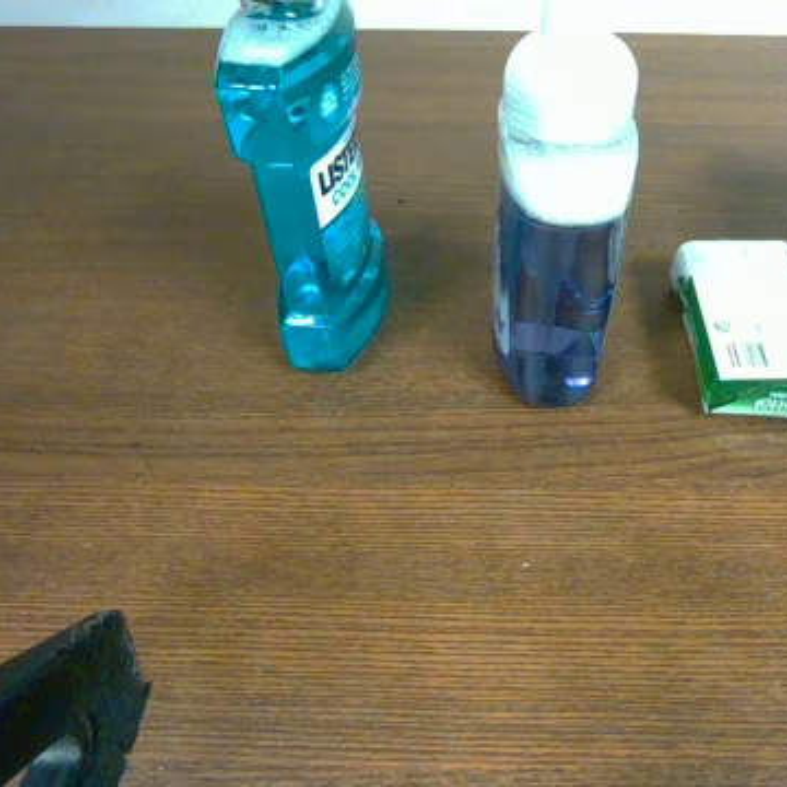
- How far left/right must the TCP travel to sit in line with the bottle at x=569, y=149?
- 1.0 inches right
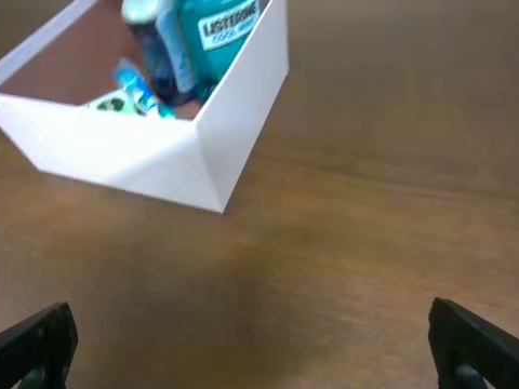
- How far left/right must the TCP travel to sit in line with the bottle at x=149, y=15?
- 3.1 inches left
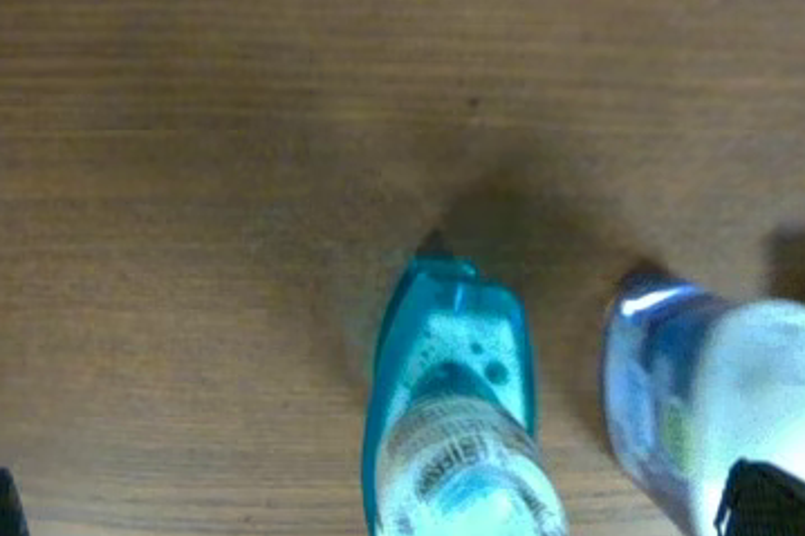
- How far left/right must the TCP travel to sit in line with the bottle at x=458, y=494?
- 0.7 inches right
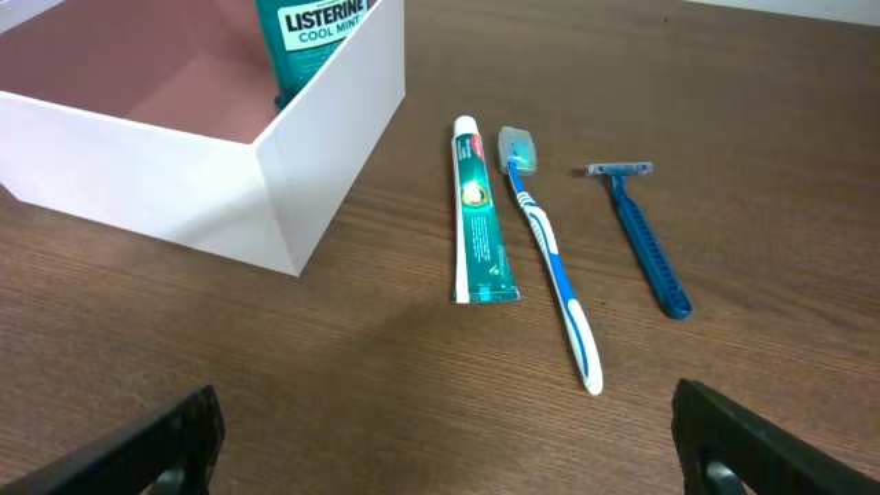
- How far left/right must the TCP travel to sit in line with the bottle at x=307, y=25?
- 3.0 inches left
